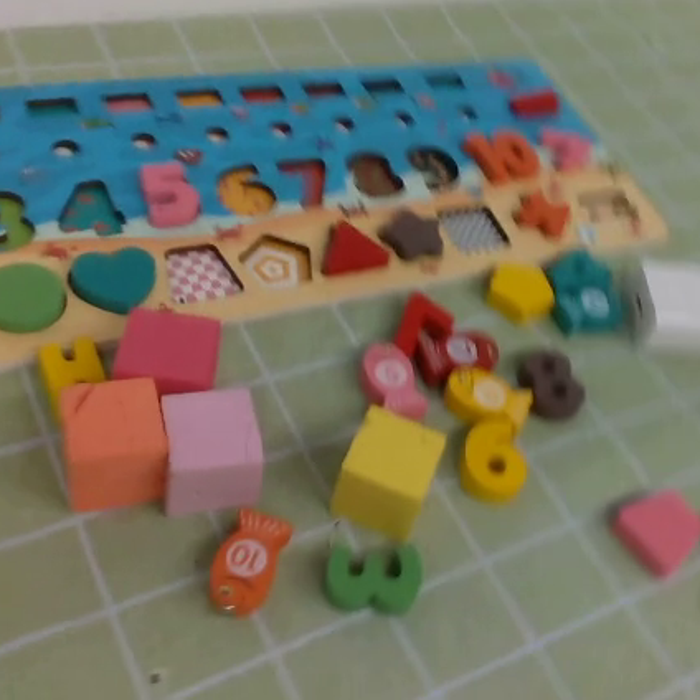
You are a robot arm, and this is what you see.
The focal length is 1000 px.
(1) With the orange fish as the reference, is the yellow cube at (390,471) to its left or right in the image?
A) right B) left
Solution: A
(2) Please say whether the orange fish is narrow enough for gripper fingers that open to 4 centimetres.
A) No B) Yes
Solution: B
